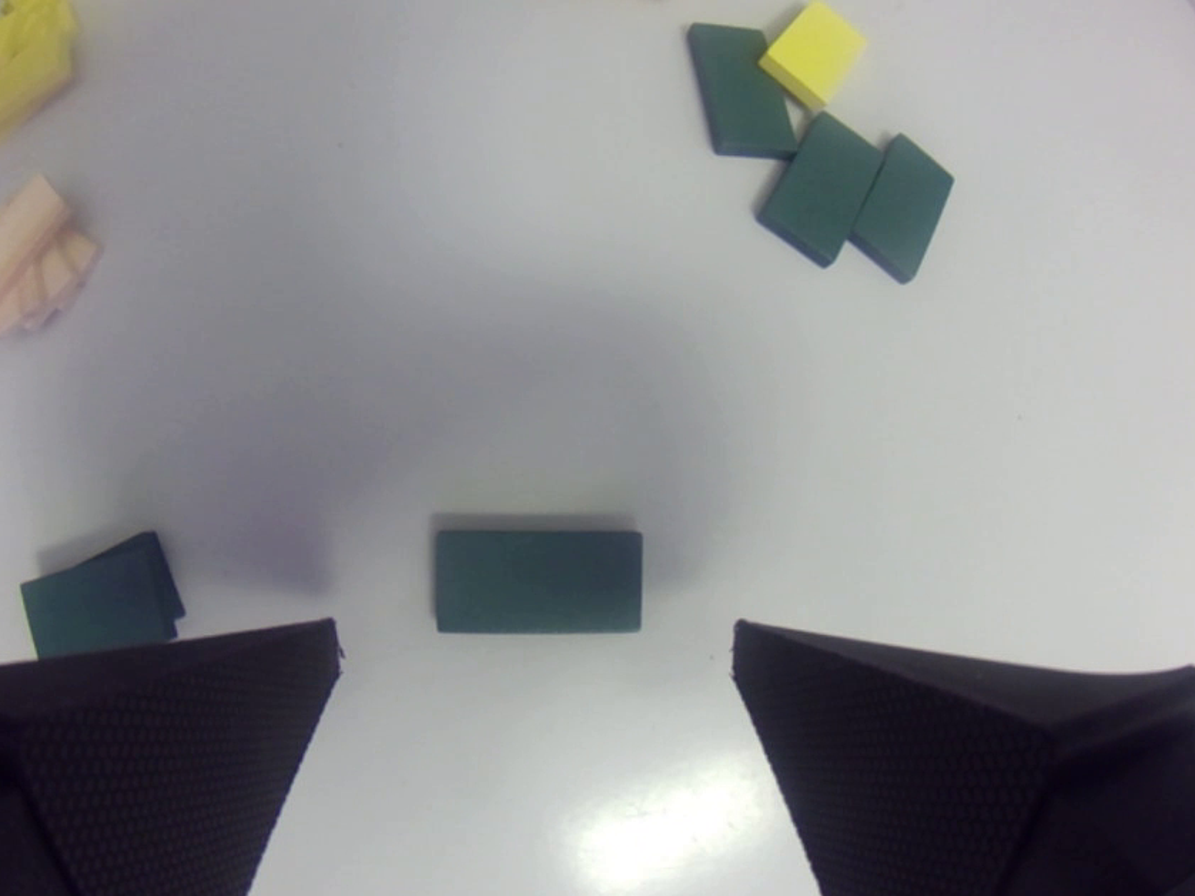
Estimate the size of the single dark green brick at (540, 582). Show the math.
True size ≈ 4.2 cm
Edge pixels: (435, 582), (640, 582)
Apparent size = 640 - 435 = 205 px
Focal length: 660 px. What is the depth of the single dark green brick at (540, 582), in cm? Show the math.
Distance from the camera = focal length · true size / apparent size = 660 · 4.2 / 205 = 13.5 cm
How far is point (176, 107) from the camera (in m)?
0.138
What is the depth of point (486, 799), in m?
0.133
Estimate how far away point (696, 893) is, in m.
0.135
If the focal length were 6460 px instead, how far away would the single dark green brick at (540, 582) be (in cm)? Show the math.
Distance from the camera = focal length · true size / apparent size = 6460 · 4.2 / 205 = 132.4 cm
